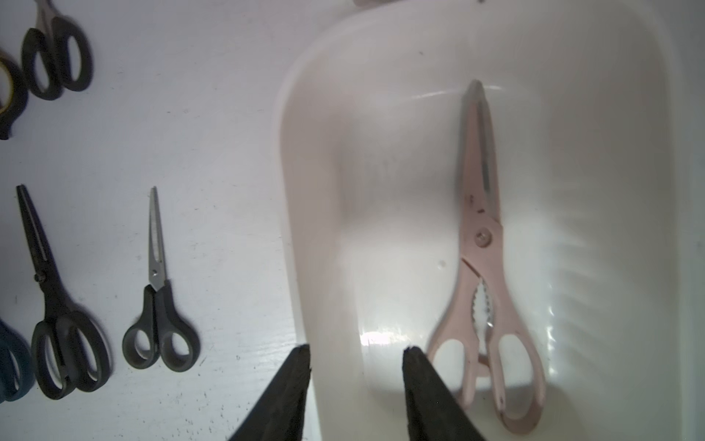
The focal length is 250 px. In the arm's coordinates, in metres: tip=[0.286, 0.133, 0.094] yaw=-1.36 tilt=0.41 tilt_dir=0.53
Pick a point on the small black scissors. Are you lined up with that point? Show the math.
Small black scissors: at (57, 31)
Spot straight below the gripper: (368, 285)
Gap right in the image: about -0.241 m
Gap up in the image: about 0.176 m
Image right, in the arm's axes = (cos(yaw), sin(yaw)) = (cos(-1.36), sin(-1.36)) = (0.209, -0.978)
Image up, in the arm's axes = (-sin(yaw), cos(yaw)) = (0.978, 0.209)
Move = gap right * image right + gap up * image up = -0.241 * (0.209, -0.978) + 0.176 * (0.978, 0.209) = (0.122, 0.272) m
Goal = tip + move = (0.286, 0.133) + (0.122, 0.272) = (0.408, 0.405) m
Distance to move = sqrt(0.122^2 + 0.272^2) = 0.298 m
Lined up (within 0.02 m)? 0.298 >= 0.02, so no
